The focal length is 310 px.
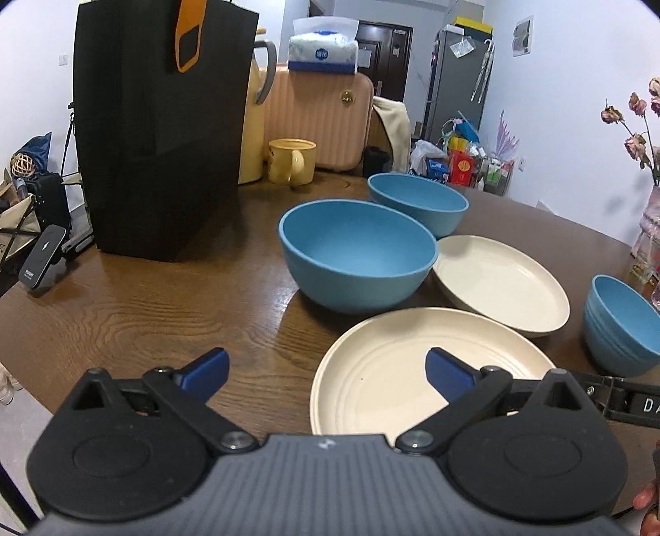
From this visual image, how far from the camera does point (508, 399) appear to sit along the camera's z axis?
8.2 cm

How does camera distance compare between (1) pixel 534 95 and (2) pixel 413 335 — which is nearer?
(2) pixel 413 335

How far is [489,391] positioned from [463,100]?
345.1 centimetres

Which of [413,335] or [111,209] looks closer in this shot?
[413,335]

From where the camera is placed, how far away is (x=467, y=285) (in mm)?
356

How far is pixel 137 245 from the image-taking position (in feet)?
1.077

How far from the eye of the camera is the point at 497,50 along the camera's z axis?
2089 mm

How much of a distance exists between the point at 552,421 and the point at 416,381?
0.184m

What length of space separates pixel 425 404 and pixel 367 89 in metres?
0.621

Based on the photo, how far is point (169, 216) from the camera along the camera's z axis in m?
0.324

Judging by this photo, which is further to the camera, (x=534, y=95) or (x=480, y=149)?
(x=480, y=149)

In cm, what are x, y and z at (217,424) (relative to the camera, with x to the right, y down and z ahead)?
(-2.7, 3.6, 6.5)

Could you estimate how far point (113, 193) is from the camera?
0.944 ft

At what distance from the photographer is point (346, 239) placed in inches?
14.00

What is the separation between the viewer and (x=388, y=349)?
0.825 feet

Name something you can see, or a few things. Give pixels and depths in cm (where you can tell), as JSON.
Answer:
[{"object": "yellow mug", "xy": [291, 161], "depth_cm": 55.7}, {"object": "black paper bag", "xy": [161, 123], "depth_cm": 25.8}, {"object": "cream plate", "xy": [395, 371], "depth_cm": 23.7}, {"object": "phone holder", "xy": [43, 256]}]

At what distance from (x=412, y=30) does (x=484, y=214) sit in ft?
15.866

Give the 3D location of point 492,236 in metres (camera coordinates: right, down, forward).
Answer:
(0.302, -0.071, 0.511)
